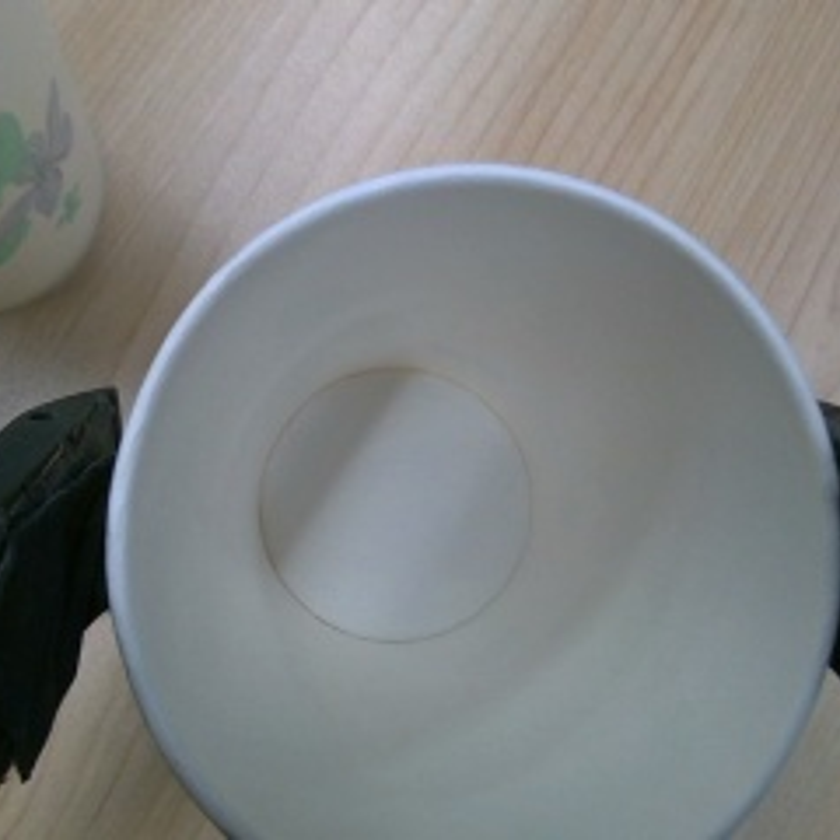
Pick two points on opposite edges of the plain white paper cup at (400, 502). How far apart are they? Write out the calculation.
Physical span ≈ 7.3 cm
Opposite edges: (113, 502), (838, 502)
Span in pixels = 838 − 113 = 725 px
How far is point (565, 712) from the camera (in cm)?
9.4
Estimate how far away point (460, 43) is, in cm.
15.9
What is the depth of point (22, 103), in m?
0.095
